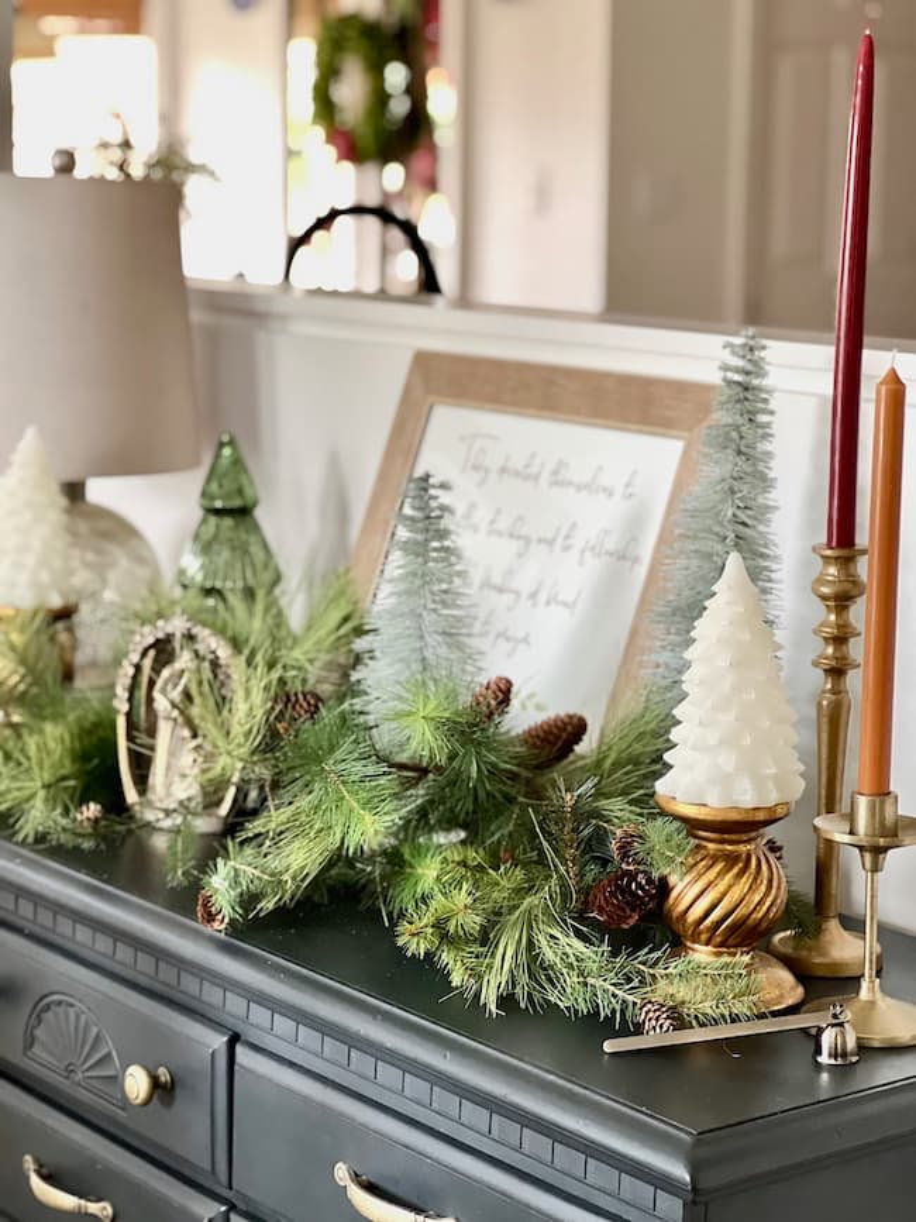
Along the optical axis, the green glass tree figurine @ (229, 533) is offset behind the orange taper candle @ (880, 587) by 0.7 m.
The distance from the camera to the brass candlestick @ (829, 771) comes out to 1.8 m.
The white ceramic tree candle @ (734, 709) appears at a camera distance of 1.7 m.
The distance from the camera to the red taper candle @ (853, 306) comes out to 1.7 m.
